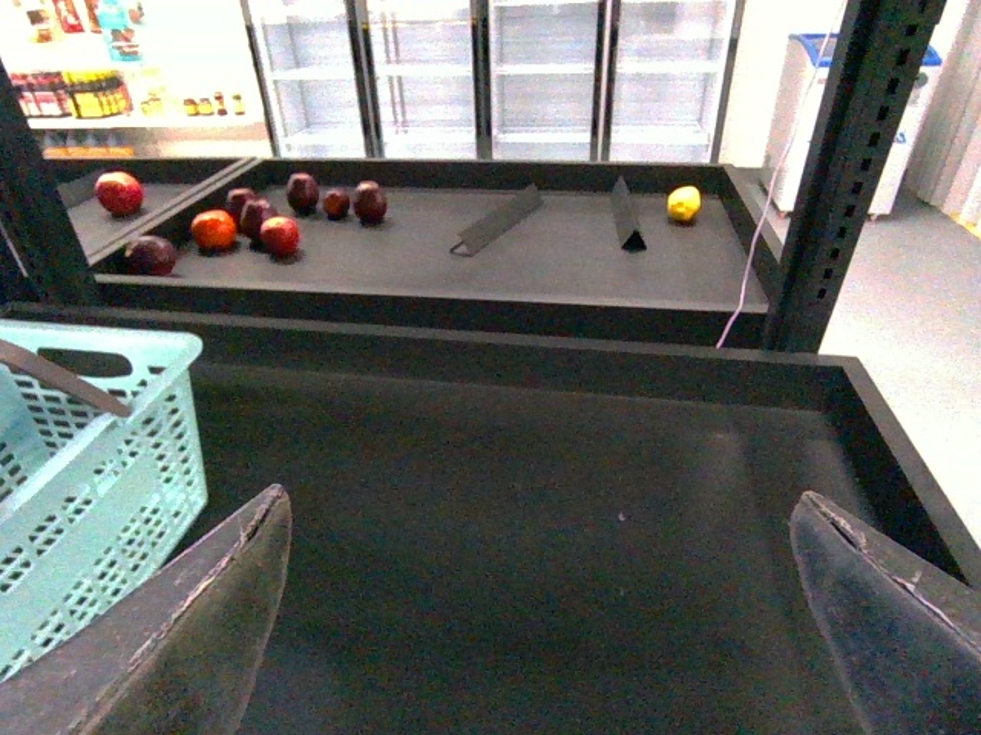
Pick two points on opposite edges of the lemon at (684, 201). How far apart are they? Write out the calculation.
Actual size ~ 8.4 cm
Endpoints: (684, 186), (684, 224)
Apparent size = 224 - 186 = 38 px
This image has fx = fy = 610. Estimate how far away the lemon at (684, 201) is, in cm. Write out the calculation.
Depth = focal length * actual size / apparent size = 610 * 8.4 / 38 = 134.8 cm
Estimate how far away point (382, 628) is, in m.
0.53
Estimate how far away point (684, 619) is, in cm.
53.8
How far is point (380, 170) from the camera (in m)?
1.60
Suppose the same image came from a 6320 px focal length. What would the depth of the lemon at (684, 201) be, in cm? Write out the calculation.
Depth = focal length * actual size / apparent size = 6320 * 8.4 / 38 = 1397.1 cm
